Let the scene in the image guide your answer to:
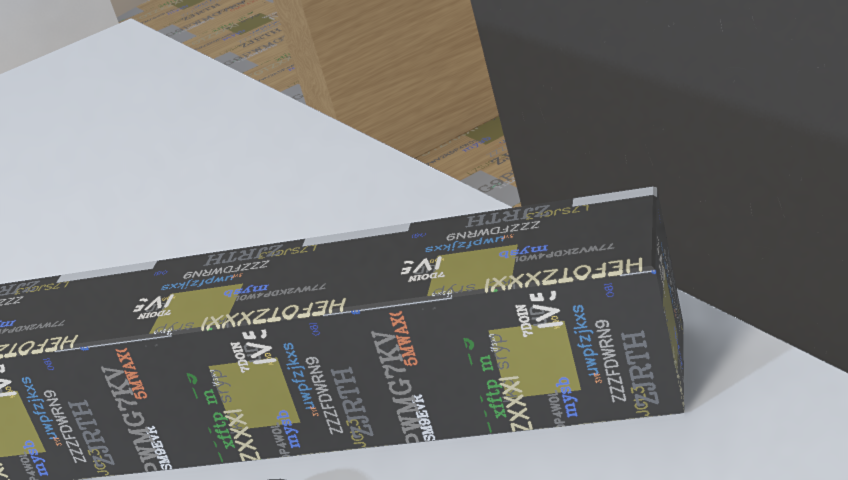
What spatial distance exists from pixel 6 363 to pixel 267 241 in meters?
0.128

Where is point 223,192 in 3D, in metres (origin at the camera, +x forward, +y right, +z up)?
(0.524, -0.072, 0.017)

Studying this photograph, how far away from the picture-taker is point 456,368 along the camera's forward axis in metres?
0.350

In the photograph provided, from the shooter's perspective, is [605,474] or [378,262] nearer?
[605,474]

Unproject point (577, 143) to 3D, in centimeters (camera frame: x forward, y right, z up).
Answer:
(82.1, 8.7, 5.5)

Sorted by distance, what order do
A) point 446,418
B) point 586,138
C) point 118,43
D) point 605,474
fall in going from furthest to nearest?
point 586,138
point 118,43
point 446,418
point 605,474

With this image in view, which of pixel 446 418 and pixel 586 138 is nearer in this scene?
pixel 446 418

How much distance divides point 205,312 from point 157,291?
0.022m

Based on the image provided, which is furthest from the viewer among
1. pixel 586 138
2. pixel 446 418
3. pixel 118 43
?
pixel 586 138

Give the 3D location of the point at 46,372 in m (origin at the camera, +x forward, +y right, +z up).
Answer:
(0.369, -0.096, -0.034)

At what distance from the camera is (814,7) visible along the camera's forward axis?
0.601m

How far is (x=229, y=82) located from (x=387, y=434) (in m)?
0.292

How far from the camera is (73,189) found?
22.10 inches

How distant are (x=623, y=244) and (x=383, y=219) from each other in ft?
0.486

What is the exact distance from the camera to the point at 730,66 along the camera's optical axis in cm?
66.8

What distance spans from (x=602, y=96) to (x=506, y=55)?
0.295 ft

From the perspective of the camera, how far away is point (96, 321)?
371 millimetres

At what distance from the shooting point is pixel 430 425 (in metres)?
0.360

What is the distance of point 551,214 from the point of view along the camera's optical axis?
14.18 inches

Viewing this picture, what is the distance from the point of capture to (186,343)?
35.8cm

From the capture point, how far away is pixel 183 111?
604 mm

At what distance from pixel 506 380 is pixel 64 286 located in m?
0.127

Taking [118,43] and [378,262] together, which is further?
[118,43]
